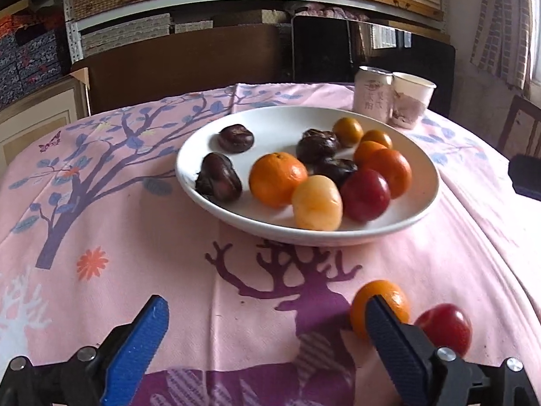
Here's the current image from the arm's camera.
- breadth of the large dark fruit located at <236, 138>: 40mm
- true distance the orange located at <275, 174> to the large dark fruit located at <236, 138>: 113mm
- est. distance the pink patterned cloth located at <261, 396> to the white plate located at <278, 128>: 303mm
